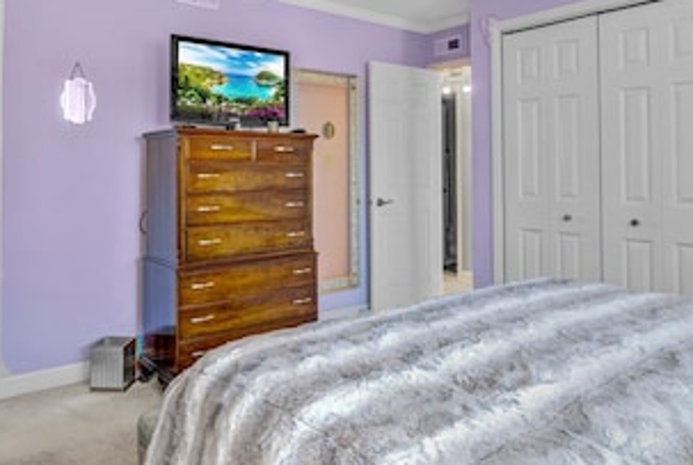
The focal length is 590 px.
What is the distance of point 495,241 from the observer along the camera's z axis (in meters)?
3.99

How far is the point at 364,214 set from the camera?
4.93 metres

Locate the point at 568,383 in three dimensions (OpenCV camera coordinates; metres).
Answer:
(0.49, 0.32, 1.37)

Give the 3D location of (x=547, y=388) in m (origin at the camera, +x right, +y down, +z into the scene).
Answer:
(0.44, 0.32, 1.34)

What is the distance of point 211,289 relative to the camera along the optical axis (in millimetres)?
3392

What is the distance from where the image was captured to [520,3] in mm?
3715

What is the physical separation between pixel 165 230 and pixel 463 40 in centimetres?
309

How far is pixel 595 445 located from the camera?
3.59 ft

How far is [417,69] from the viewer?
197 inches

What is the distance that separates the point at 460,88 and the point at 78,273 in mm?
5061

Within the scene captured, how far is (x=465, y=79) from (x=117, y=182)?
4687mm

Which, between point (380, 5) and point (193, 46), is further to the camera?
point (380, 5)

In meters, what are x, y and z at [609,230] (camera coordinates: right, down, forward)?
(1.52, -0.04, 3.45)

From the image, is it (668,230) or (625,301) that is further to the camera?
(668,230)

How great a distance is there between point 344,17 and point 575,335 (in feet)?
11.7

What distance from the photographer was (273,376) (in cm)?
141

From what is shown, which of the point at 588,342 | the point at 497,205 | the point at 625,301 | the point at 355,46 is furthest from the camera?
the point at 355,46

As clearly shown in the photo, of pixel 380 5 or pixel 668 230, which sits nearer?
pixel 668 230

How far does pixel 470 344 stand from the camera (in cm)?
162

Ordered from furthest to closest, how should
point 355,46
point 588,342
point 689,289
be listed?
point 355,46 → point 689,289 → point 588,342

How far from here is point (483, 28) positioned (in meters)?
3.94

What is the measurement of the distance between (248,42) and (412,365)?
3.17m

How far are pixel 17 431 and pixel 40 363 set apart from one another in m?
0.57
